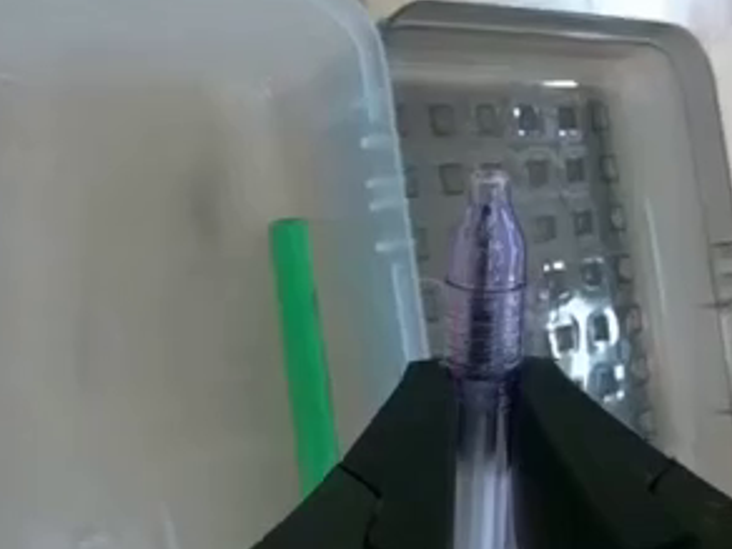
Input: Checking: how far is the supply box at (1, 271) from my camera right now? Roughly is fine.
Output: 17 centimetres or so.
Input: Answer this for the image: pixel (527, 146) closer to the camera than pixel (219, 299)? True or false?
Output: False.
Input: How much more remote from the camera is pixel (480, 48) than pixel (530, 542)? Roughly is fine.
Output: It's 15 centimetres farther away.
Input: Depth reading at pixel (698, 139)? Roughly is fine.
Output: The depth is 26 centimetres.
